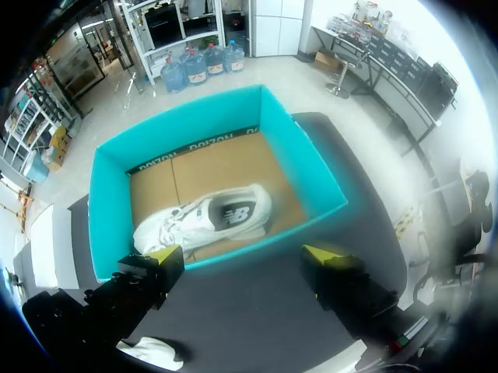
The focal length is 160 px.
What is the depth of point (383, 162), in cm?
130.1
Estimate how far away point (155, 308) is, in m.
0.062
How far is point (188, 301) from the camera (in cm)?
27.7
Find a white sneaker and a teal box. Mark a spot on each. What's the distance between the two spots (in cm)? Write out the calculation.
White sneaker: pixel (234, 214), depth ≈ 29.4 cm
Teal box: pixel (208, 116), depth ≈ 33.1 cm
Offset across the image ≈ 21.2 cm
Depth offset = 33.1 - 29.4 = 3.7 cm
Total distance = sqrt(offset across the image^2 + depth offset^2) = sqrt(21.2^2 + 3.7^2) = 21.5 cm
